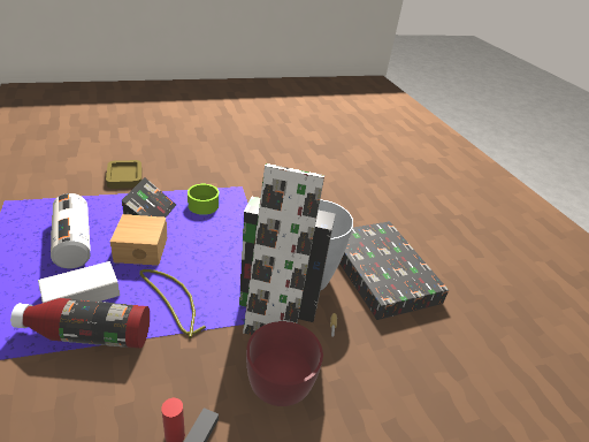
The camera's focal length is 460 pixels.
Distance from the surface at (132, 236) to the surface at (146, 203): 115 mm
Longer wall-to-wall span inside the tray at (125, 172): 64 mm
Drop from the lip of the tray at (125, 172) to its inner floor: 8 mm
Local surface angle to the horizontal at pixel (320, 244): 90 degrees
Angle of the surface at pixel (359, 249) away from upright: 90 degrees
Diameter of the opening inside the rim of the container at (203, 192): 50 mm
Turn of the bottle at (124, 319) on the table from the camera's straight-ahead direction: 87 degrees
